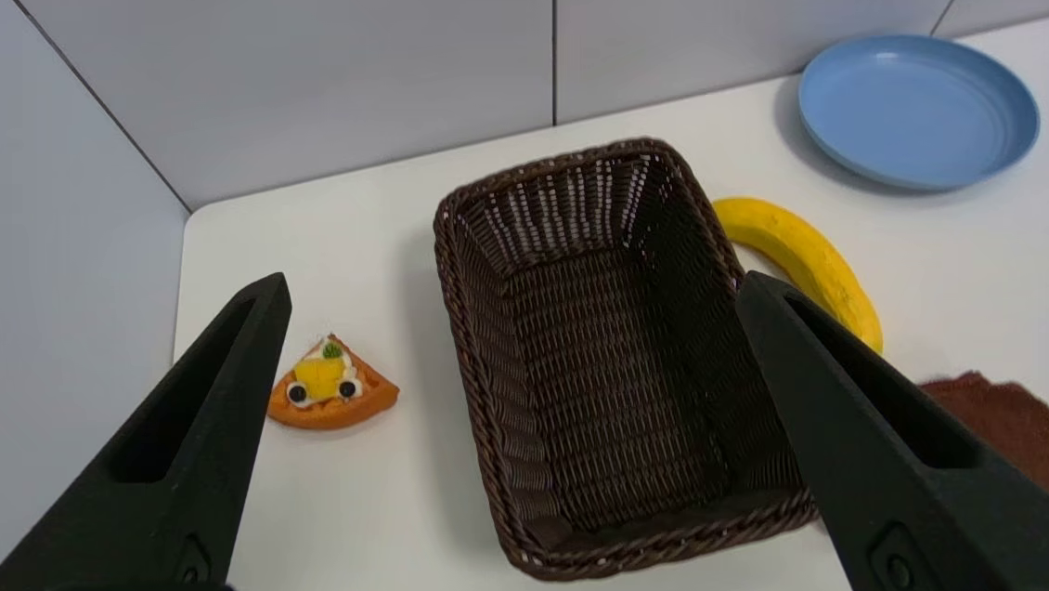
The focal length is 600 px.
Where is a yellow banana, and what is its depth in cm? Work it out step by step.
Position in the image: (762, 225)
Edges: (726, 198), (876, 314)
Apparent size = sqrt((876 - 726)^2 + (314 - 198)^2) = 190 px
Real size ≈ 15.2 cm
Depth = focal length * real size / apparent size = 600 * 15.2 / 190 = 48.0 cm
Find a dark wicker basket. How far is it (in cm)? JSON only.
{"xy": [639, 469], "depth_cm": 44.0}
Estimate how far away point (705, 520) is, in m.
0.343
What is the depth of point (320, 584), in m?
0.442
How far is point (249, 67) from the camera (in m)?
0.519
